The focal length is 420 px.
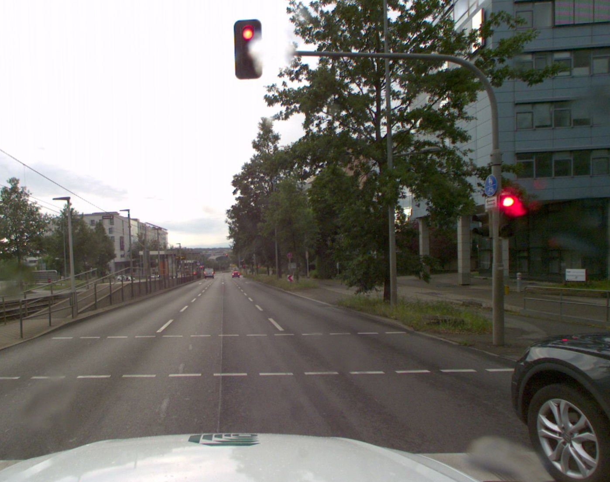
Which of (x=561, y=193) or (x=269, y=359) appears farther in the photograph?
(x=561, y=193)

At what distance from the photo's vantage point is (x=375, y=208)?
1826 cm

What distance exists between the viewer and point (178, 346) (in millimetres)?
8432

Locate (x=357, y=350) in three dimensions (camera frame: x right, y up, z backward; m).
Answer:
(0.93, -2.11, -8.43)

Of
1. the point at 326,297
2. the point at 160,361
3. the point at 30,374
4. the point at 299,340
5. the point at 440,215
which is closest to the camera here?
the point at 30,374

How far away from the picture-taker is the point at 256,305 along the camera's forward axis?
19252mm

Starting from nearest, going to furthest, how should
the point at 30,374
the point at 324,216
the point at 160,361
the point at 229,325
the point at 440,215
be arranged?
the point at 30,374
the point at 160,361
the point at 229,325
the point at 440,215
the point at 324,216

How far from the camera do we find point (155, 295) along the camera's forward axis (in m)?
27.7

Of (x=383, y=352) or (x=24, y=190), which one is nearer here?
(x=383, y=352)

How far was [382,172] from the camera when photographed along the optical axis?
14991 mm

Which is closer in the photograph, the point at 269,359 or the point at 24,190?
the point at 269,359

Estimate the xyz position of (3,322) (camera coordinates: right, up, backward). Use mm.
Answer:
(-10393, -2741, -12675)

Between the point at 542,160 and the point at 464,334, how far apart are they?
32250 mm

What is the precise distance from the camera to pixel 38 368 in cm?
617

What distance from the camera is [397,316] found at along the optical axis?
13.0m

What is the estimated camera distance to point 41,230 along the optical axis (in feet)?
155

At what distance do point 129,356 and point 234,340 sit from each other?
106 inches

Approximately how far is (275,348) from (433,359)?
9.47 ft

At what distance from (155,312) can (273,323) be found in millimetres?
6144

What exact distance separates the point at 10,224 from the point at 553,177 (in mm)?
51692

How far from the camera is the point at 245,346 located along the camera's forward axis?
28.5 ft

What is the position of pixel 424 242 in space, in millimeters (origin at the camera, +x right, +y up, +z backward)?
(11305, -278, -45860)

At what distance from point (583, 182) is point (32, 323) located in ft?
117
